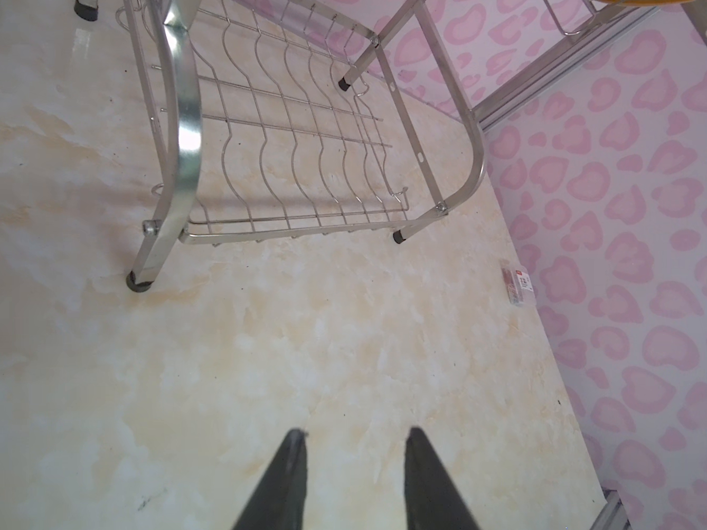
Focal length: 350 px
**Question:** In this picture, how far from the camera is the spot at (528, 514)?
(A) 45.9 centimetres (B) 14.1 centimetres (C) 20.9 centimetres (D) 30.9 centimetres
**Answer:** (A) 45.9 centimetres

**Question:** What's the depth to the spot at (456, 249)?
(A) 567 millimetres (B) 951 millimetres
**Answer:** (A) 567 millimetres

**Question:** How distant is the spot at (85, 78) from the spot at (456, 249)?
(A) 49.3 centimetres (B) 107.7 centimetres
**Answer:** (A) 49.3 centimetres

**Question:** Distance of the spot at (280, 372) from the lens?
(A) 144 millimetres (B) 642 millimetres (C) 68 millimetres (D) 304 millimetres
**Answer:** (D) 304 millimetres

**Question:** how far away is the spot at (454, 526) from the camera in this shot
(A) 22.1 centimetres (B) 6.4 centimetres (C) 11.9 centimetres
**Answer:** (B) 6.4 centimetres

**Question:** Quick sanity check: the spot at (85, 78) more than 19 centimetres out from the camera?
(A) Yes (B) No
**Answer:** (A) Yes

